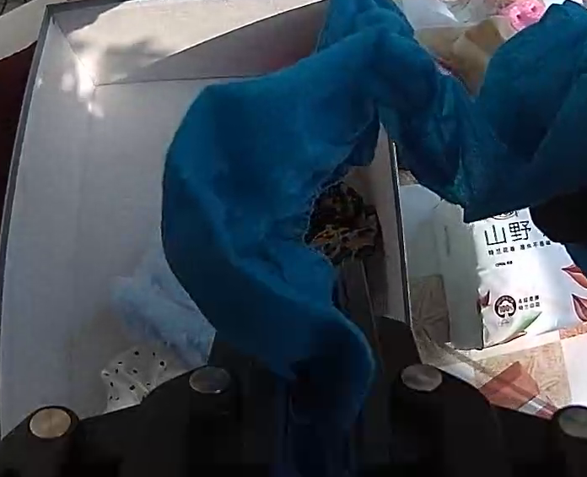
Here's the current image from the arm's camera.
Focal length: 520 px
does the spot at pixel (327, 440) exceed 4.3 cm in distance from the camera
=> yes
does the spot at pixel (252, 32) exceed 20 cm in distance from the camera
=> yes
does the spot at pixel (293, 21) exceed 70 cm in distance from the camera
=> no
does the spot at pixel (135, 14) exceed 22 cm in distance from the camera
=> yes
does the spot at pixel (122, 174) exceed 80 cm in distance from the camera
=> no
